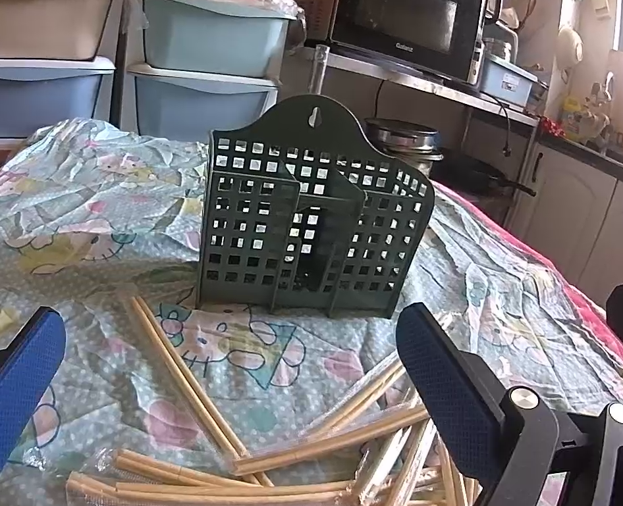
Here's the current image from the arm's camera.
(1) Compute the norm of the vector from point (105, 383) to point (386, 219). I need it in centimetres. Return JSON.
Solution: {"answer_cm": 22.3}
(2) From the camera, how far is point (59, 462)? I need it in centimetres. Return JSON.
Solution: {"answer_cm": 15.0}
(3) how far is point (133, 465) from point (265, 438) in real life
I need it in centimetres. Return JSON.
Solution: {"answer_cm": 7.5}
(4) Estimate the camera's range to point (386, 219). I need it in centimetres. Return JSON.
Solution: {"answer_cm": 30.4}
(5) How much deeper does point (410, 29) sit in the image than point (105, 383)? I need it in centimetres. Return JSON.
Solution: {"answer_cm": 63.7}
